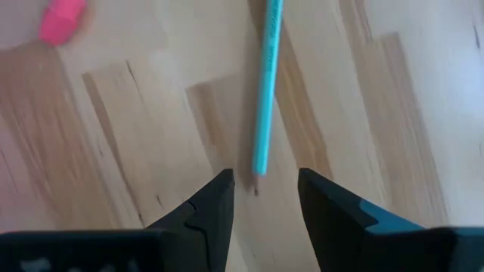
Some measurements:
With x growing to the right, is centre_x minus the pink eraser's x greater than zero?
Yes.
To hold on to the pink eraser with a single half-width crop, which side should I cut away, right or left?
Right.
